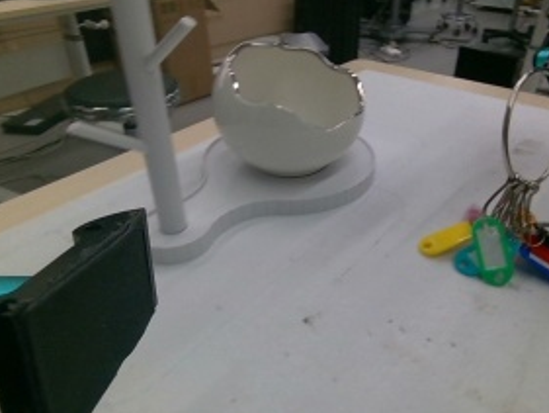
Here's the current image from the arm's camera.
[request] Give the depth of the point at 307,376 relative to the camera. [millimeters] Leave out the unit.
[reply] 228
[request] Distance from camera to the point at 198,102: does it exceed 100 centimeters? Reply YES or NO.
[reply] YES
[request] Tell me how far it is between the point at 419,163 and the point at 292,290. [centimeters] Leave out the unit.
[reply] 22.9
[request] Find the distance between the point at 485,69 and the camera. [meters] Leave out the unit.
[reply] 2.071
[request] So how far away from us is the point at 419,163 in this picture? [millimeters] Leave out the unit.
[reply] 434
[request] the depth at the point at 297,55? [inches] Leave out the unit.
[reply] 16.1
